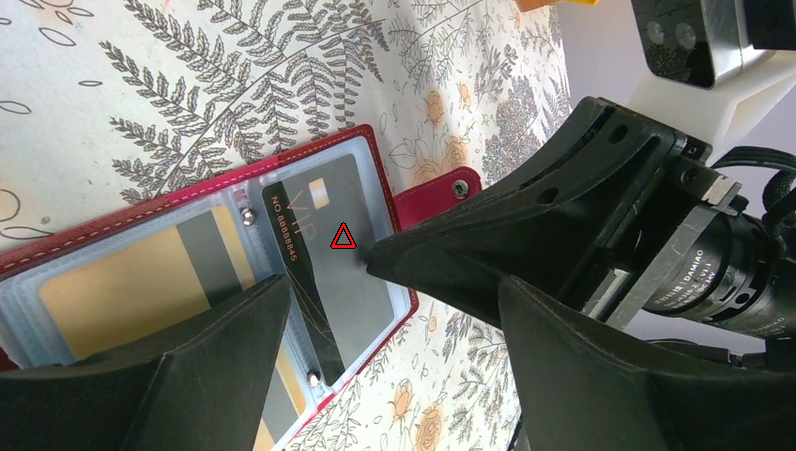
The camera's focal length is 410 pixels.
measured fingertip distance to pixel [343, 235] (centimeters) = 3.7
